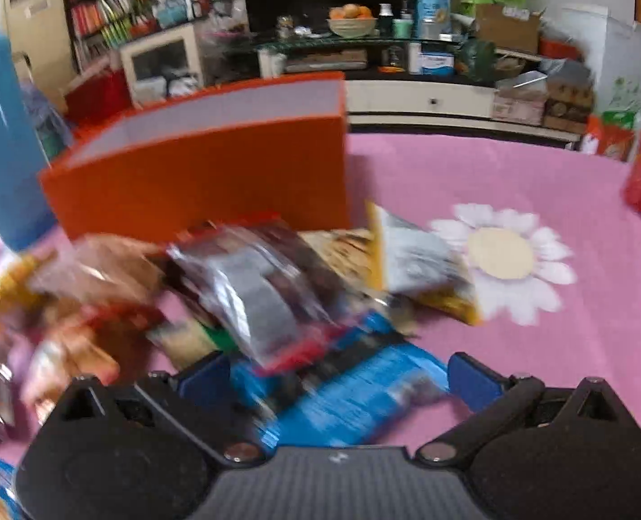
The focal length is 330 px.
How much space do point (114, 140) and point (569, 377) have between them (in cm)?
49.1

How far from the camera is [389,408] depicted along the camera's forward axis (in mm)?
138

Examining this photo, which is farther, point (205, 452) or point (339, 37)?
point (339, 37)

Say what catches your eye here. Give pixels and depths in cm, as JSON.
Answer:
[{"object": "blurred blue flat packet", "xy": [354, 402], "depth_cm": 13.6}]

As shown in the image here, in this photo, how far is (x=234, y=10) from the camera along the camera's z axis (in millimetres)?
1407

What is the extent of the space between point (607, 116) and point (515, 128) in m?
0.502

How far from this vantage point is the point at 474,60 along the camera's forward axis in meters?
1.096

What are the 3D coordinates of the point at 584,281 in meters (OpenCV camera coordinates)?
(0.201, 0.014, 0.198)

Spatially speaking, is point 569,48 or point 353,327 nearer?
point 353,327

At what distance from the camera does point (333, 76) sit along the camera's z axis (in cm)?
31.5

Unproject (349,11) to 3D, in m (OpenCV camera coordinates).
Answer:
(0.101, -1.074, 1.153)

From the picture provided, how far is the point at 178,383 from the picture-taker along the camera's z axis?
9.2 cm

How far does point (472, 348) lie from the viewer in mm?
176

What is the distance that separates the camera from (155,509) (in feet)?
0.118

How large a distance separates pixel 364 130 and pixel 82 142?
1347 mm

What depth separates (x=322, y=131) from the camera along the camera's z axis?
19.7 cm

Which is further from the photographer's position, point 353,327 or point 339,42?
point 339,42

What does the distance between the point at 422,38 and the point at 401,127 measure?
44.2cm
